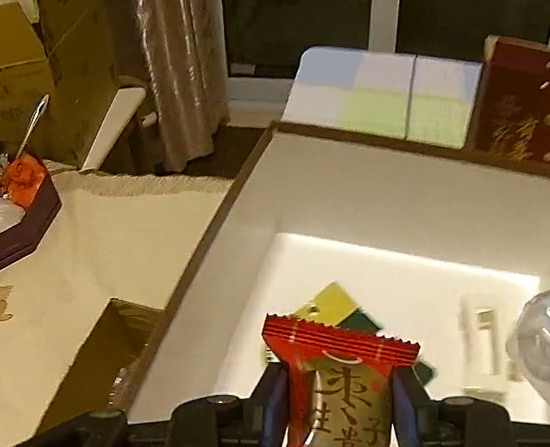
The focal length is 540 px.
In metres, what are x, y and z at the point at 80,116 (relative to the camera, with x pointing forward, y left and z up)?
(1.138, 0.440, 0.239)

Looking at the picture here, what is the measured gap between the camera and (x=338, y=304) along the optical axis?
0.41 m

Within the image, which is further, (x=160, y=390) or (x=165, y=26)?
(x=165, y=26)

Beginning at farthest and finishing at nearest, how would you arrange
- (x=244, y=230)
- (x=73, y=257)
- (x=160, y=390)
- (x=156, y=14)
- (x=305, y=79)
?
(x=156, y=14) > (x=73, y=257) > (x=305, y=79) > (x=244, y=230) > (x=160, y=390)

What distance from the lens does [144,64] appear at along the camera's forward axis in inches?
61.72

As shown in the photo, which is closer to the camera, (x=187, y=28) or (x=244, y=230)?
(x=244, y=230)

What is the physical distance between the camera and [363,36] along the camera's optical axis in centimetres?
182.9

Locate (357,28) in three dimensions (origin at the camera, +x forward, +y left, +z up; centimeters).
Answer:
(181.7, -27.9, 69.6)

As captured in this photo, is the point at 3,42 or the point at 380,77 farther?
the point at 3,42

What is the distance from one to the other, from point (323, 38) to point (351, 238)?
5.178ft

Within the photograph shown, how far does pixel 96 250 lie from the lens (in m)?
0.88

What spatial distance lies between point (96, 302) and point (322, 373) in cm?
72.9

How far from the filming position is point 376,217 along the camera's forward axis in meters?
0.44

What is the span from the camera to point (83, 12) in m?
1.11

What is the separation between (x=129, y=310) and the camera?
2.066 ft

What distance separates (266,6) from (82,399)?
1.63 metres

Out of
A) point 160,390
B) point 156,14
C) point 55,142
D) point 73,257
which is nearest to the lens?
point 160,390

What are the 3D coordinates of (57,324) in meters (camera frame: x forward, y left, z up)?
(0.766, 0.335, -0.149)

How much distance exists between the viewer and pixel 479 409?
9.1 cm

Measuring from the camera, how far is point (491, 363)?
0.35 meters

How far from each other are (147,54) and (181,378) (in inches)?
55.27

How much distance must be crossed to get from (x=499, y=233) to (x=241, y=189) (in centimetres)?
21.1

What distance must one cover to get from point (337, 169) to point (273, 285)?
0.353ft
